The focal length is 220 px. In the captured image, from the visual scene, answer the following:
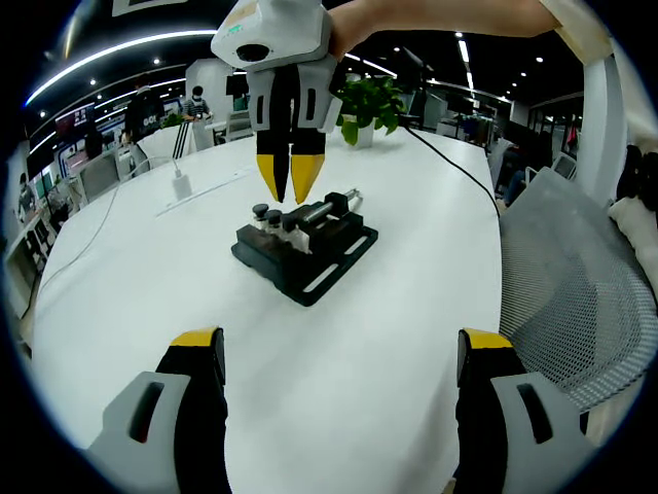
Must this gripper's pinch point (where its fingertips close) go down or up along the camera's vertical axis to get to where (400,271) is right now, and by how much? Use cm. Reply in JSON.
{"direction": "up", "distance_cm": 2.2}

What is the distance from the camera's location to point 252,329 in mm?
171

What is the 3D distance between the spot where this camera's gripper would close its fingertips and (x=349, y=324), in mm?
69

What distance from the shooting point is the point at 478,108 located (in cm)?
371.7

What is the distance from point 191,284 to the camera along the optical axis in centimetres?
20.6

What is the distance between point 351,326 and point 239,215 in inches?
10.28

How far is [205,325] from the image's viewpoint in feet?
0.54

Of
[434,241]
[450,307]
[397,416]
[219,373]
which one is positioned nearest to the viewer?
[219,373]

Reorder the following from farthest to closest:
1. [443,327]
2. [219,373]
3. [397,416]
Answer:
[443,327] > [397,416] > [219,373]

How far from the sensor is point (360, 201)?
387mm

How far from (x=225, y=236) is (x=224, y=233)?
0.01 m

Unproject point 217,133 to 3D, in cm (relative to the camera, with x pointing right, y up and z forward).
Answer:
(-191.9, 168.7, 279.2)

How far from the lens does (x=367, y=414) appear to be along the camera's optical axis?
11.6 centimetres

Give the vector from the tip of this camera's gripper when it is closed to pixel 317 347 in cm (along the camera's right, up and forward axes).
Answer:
(-2.0, -3.0, 4.7)

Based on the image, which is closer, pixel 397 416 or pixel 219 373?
pixel 219 373

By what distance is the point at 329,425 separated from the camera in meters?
0.11

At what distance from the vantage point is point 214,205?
1.204 ft

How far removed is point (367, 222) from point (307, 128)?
19.5 cm

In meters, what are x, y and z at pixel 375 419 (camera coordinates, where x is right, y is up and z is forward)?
(0.027, -0.127, 0.112)

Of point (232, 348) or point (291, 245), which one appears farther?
point (291, 245)

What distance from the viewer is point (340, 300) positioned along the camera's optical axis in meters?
0.20

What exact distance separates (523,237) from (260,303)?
394 millimetres

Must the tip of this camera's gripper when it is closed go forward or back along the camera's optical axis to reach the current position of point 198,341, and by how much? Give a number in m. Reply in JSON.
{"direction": "back", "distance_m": 0.036}

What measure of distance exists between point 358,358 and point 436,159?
2.664 feet

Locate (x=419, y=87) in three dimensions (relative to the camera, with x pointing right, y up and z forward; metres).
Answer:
(0.772, 1.414, 1.572)

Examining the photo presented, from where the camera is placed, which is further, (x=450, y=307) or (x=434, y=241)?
(x=434, y=241)

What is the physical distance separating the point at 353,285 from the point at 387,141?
36.83 inches
